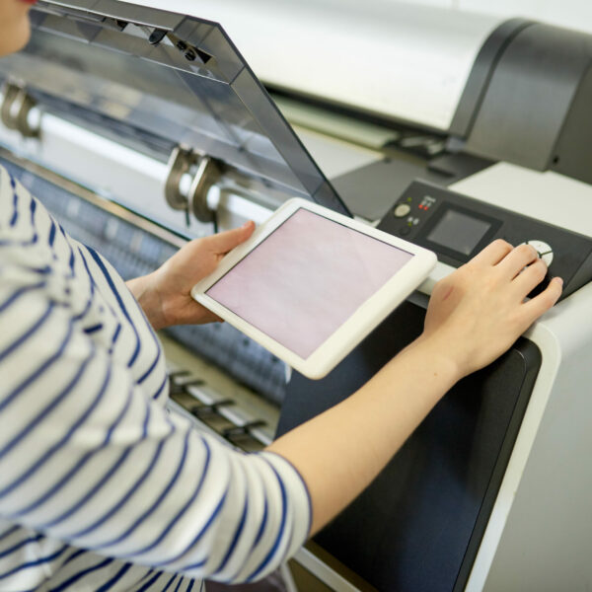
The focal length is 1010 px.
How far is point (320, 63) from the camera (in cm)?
130.2
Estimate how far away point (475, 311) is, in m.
0.87
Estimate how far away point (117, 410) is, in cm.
69.8
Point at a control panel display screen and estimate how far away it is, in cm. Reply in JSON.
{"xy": [459, 232], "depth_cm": 99.3}
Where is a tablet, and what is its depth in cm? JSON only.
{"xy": [312, 283], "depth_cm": 91.6}
